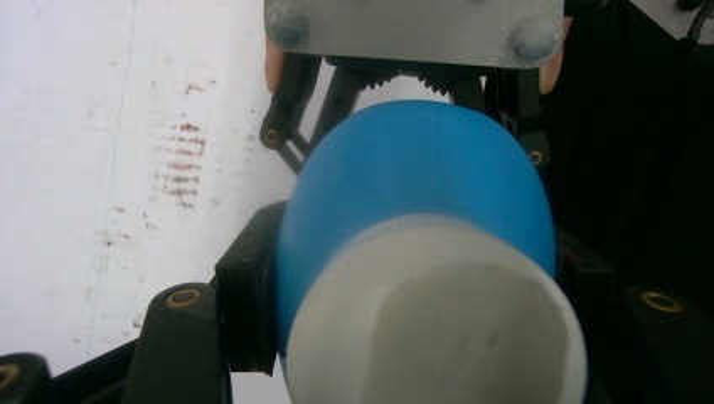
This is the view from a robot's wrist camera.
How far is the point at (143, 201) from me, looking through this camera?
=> 12 in
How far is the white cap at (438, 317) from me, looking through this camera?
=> 2 in
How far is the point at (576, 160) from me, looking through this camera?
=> 14 in
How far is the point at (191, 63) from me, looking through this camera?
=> 12 in
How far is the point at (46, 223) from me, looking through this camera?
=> 13 in
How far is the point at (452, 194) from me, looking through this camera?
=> 3 in
